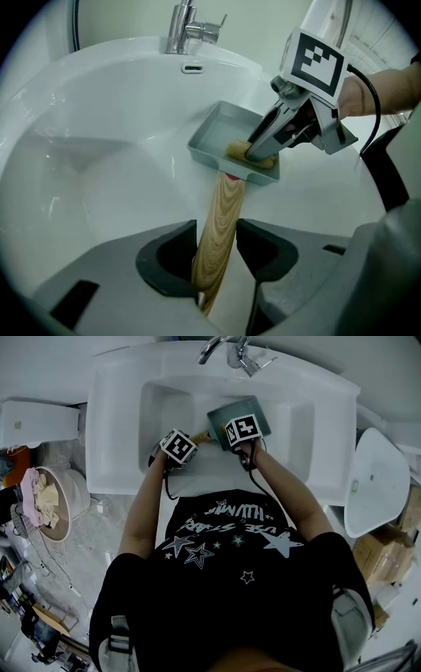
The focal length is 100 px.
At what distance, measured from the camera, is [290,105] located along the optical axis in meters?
0.094

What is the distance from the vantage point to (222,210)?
0.102 m

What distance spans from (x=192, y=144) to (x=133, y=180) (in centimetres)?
11.1

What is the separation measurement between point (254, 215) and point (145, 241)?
0.151 m

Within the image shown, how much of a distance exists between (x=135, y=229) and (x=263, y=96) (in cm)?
50.6

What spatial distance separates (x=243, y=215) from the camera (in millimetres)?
146

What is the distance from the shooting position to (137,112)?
0.137 metres

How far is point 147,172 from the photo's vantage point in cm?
14.7

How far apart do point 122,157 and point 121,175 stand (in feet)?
0.111

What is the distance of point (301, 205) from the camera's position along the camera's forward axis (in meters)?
0.172

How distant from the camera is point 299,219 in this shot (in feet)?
0.513

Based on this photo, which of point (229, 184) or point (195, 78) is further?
point (195, 78)

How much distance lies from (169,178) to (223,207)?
0.311ft

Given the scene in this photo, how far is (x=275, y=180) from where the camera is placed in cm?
15.2

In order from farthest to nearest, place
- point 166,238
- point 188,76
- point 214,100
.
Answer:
point 214,100
point 188,76
point 166,238

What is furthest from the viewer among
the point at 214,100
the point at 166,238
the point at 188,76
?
the point at 214,100

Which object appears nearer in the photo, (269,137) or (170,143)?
(269,137)

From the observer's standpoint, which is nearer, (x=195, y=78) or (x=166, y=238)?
(x=166, y=238)

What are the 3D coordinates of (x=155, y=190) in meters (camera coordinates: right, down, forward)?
(-0.078, 0.031, 0.137)

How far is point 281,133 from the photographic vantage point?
0.369 ft

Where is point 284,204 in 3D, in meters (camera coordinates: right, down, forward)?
(0.143, 0.071, 0.167)

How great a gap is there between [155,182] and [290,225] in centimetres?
24.7

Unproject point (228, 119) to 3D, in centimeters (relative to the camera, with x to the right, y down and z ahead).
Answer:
(4.9, -13.7, 27.5)
